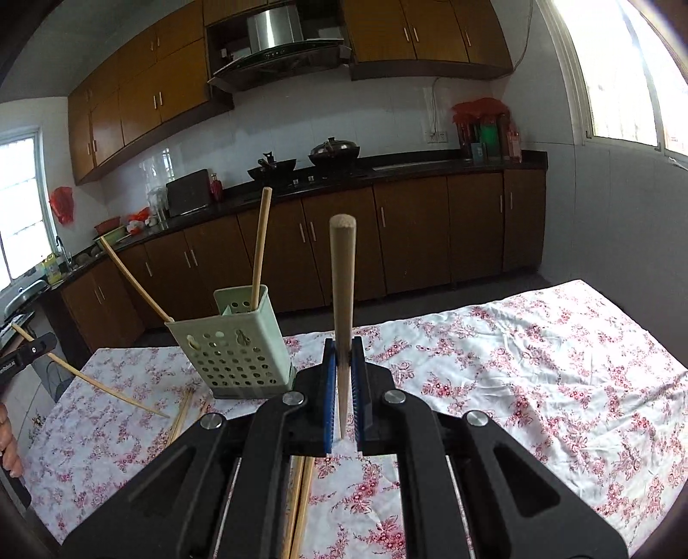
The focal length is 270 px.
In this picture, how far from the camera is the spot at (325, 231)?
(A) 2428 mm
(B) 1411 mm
(B) 1411 mm
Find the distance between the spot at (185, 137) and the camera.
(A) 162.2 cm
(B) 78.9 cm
(A) 162.2 cm
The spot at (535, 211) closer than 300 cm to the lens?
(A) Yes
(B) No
(A) Yes
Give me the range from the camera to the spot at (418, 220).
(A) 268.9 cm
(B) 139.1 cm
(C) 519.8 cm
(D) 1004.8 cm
(B) 139.1 cm
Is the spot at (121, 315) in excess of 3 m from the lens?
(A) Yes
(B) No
(B) No
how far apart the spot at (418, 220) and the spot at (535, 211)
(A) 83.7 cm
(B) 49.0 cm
(A) 83.7 cm
